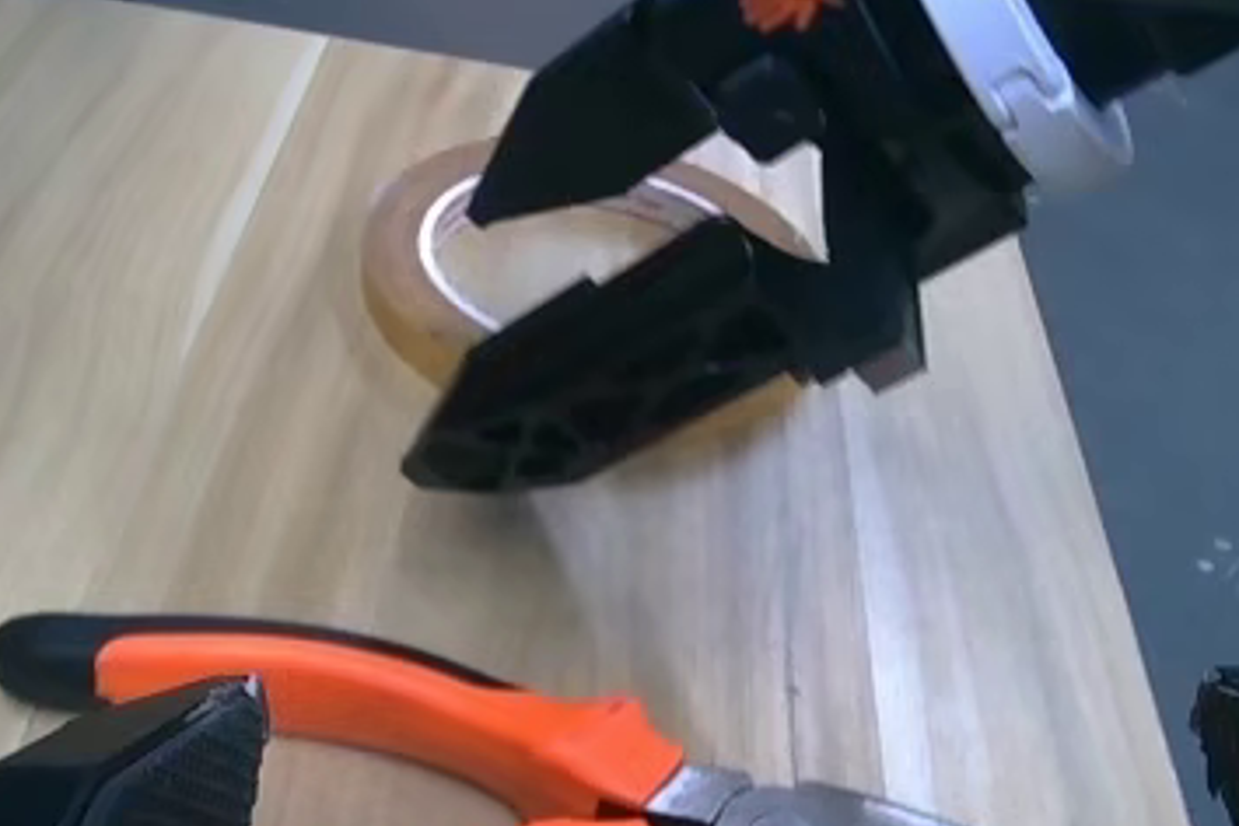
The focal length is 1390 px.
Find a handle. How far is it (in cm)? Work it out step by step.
Pixel: (551, 757)
Opposite edges: (4, 625), (666, 777)
Apparent span = √((666 − 4)² + (777 − 625)²) = 679 px
True span ≈ 10.7 cm
Distance = focal length × true span ÷ apparent span = 1390 × 10.7 ÷ 679 = 21.9 cm
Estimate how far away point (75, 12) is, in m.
0.383
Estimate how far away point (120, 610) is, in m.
0.237
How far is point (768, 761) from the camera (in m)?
0.238
